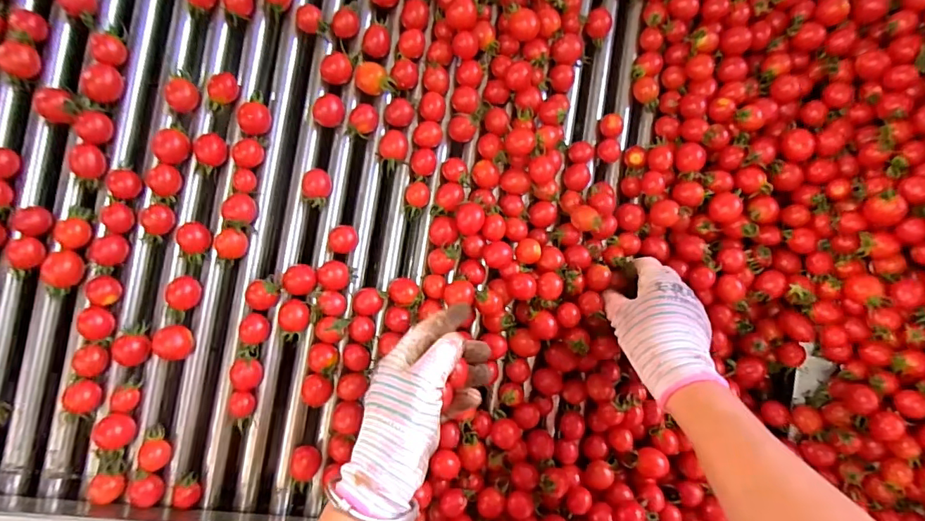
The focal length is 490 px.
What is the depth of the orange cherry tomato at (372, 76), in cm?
46.7
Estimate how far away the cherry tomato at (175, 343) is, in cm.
43.4
